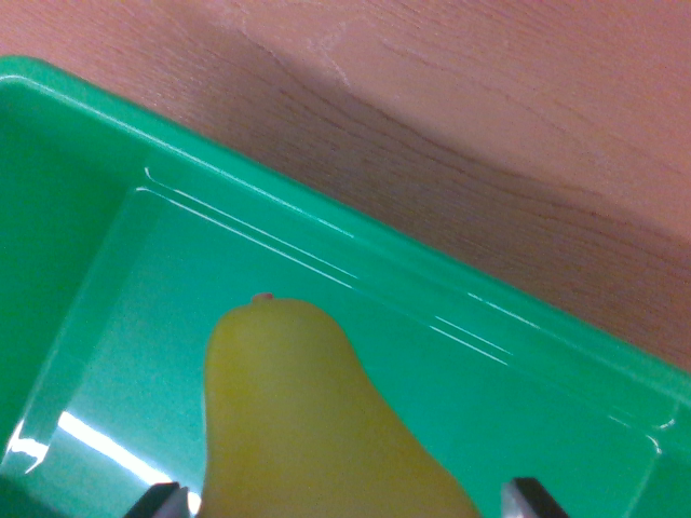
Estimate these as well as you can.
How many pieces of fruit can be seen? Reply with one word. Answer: One
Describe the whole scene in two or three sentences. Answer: A yellowish-green pear lies in a shiny green plastic container, which rests on a reddish-brown wooden surface. The dark tips of a gripper show at the bottom edge, on either side of the pear.
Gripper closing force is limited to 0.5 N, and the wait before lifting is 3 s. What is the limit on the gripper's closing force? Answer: 0.5 N
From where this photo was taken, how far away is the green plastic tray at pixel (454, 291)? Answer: 26.6 centimeters
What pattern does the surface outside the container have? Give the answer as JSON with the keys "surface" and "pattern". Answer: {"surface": "reddish-brown table", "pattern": "wood grain"}
